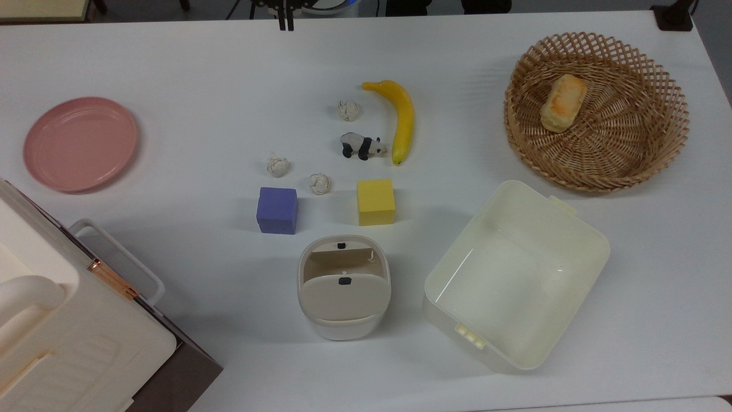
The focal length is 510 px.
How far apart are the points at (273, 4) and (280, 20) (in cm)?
3.0
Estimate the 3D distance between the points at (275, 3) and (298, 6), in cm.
2.9
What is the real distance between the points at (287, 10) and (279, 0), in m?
0.020
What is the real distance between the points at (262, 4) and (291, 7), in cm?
3.6
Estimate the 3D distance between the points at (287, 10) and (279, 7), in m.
0.011
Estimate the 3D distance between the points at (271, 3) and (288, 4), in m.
0.020
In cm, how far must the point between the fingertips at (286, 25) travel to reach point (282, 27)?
1.5
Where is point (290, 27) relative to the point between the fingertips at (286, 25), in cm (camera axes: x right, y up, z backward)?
0.8, -0.7, 1.2
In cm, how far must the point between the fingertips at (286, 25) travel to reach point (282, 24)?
1.8
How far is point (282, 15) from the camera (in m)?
0.642
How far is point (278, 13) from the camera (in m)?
0.635
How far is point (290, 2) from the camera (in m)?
0.617
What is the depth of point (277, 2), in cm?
61.8
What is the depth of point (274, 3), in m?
0.617
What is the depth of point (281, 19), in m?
0.644
